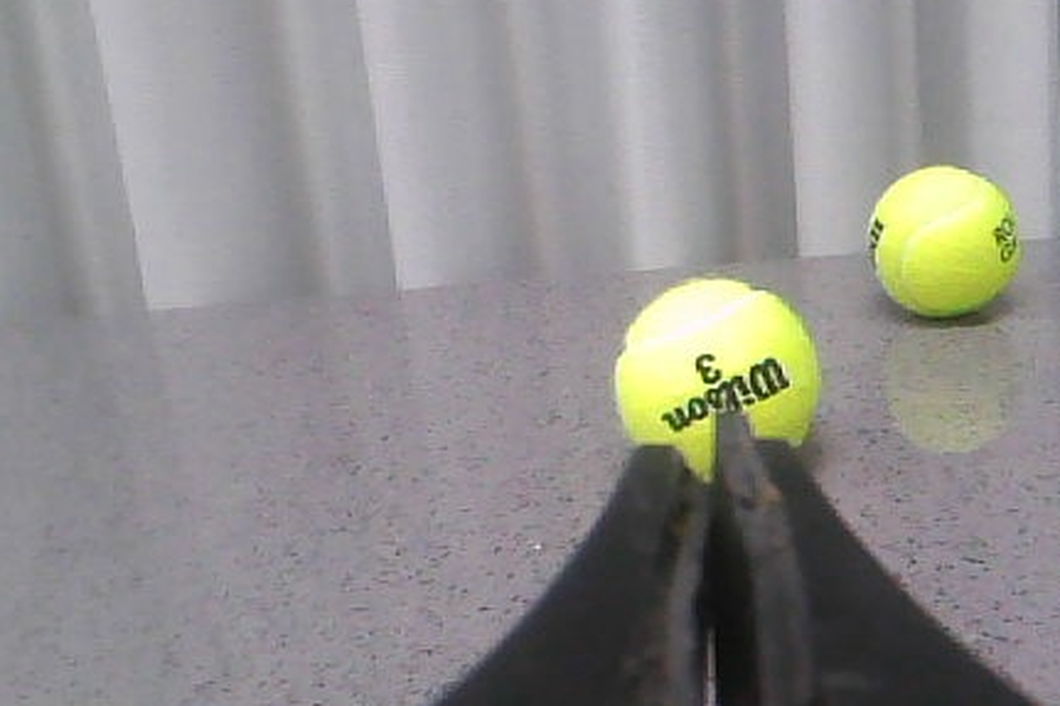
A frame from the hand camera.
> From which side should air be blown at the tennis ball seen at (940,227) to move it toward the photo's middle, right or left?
right
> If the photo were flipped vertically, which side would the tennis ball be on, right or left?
right
